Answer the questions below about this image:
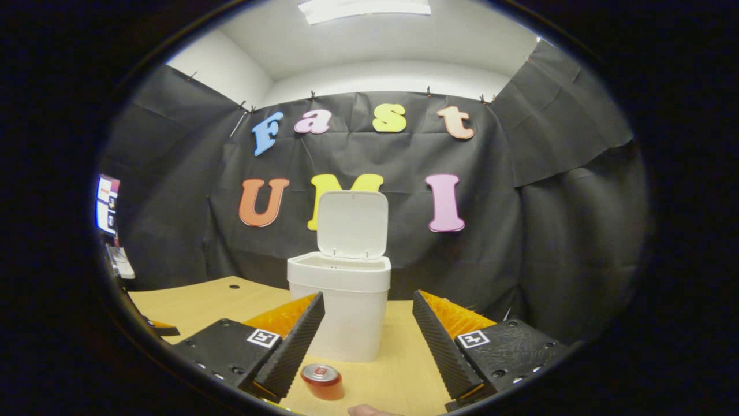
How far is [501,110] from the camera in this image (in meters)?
0.747

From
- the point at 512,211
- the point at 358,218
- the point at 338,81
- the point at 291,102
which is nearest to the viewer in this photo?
the point at 358,218

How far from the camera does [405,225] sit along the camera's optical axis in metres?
0.802

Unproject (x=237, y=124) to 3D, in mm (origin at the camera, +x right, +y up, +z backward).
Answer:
(-1019, 766, -953)

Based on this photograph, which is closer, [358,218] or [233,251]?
[358,218]

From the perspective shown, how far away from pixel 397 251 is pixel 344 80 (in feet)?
4.916

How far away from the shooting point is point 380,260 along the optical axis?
0.457 meters

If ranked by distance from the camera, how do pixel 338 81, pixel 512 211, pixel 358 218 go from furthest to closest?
pixel 338 81
pixel 512 211
pixel 358 218

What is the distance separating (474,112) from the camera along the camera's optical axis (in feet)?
2.790

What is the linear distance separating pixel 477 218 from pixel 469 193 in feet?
0.455

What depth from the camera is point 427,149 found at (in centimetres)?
86.7

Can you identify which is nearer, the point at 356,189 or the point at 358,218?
the point at 358,218

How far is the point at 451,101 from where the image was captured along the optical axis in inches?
35.18

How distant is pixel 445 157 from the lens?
84.0 centimetres

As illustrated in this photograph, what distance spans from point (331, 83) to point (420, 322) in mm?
1689

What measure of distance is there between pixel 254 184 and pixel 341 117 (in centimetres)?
69.0

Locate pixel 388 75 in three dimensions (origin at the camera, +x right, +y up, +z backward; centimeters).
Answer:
(13.5, 125.0, -107.5)

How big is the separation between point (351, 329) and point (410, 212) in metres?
0.618

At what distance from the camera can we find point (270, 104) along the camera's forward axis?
1.125 meters

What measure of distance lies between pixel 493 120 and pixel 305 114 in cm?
119.7

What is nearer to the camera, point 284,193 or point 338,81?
point 284,193

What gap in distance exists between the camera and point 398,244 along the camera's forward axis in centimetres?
78.8

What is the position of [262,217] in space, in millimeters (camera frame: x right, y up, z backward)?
(-567, -23, -841)
